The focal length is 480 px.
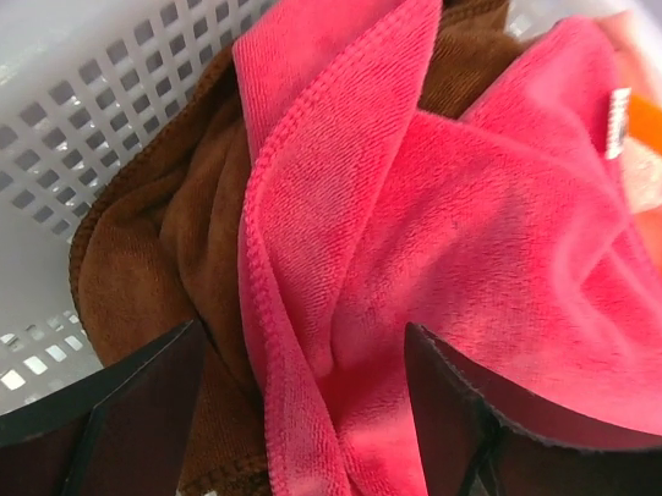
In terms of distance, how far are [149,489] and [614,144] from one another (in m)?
0.184

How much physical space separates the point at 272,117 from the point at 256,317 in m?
0.065

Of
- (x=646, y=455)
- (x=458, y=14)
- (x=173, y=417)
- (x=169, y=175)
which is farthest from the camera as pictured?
(x=169, y=175)

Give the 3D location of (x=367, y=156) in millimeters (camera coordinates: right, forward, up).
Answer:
(11, 147, 28)

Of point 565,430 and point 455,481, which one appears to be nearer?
point 565,430

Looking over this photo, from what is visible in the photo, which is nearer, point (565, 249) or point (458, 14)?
point (565, 249)

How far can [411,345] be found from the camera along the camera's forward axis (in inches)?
5.43

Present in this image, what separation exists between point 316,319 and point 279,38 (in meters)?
0.096

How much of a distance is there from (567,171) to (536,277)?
34 millimetres

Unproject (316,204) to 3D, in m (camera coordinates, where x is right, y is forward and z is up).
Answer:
(-0.005, 0.151, 0.014)

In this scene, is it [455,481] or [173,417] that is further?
[173,417]

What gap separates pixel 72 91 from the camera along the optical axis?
133mm

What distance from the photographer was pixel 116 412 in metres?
0.086

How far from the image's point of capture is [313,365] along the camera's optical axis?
6.89 inches

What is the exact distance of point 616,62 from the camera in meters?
0.172

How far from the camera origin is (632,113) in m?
0.186

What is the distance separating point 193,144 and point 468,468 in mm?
152

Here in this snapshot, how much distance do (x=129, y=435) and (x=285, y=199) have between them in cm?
8.4

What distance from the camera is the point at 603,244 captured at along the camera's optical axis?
0.490 feet

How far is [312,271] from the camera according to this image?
0.515ft

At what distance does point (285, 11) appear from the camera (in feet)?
0.548

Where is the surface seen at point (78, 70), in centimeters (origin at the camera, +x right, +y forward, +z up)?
(-6.9, 13.0, 4.9)

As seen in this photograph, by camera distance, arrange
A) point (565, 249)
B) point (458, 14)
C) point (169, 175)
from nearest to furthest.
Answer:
point (565, 249) → point (458, 14) → point (169, 175)
